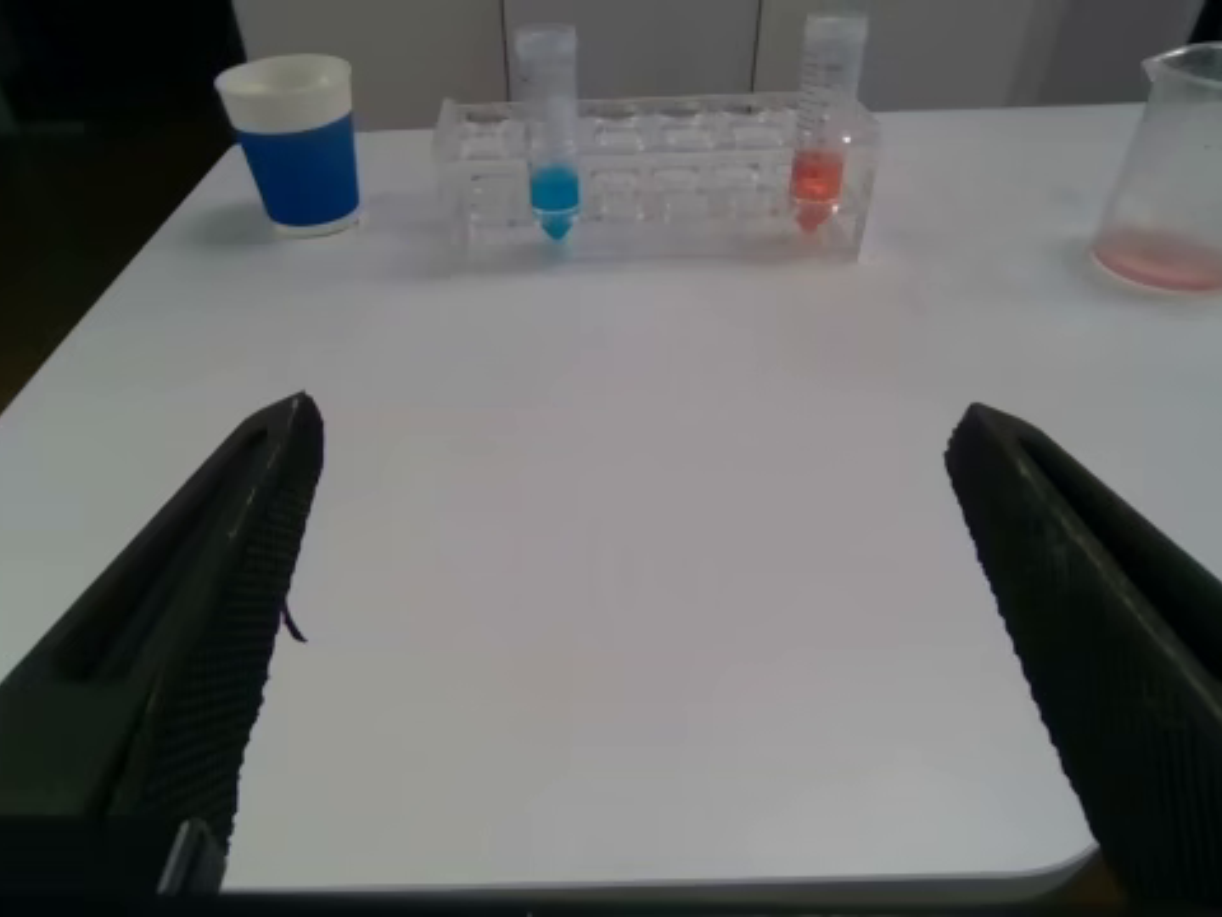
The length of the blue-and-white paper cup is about 107 millimetres.
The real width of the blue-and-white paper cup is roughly 65 millimetres.
